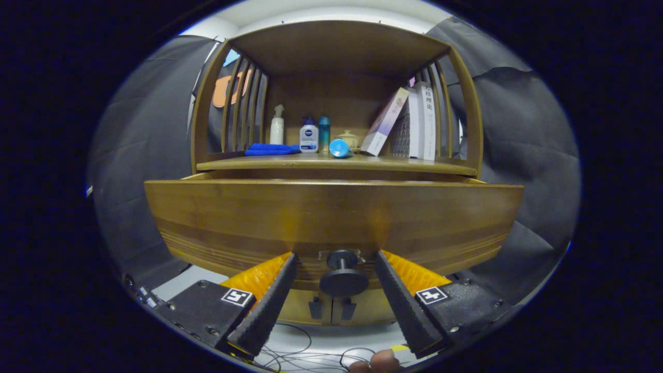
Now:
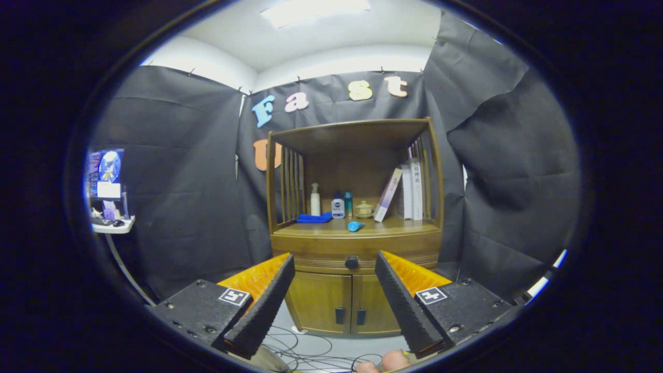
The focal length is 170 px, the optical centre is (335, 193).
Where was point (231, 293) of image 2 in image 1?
on the gripper
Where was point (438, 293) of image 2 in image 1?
on the gripper
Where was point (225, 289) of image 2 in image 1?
on the gripper
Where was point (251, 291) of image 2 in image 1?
on the gripper
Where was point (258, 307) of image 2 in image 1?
on the gripper
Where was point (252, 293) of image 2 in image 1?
on the gripper
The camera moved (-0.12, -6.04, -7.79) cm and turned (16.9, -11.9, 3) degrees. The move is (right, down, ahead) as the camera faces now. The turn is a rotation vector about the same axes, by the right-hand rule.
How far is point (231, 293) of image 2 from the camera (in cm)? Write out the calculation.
Match in image 1: it moves with the camera, so can't triangulate
Estimated depth ≈ 6.2 cm
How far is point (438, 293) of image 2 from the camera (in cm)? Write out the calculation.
Match in image 1: it moves with the camera, so can't triangulate
Estimated depth ≈ 6.3 cm
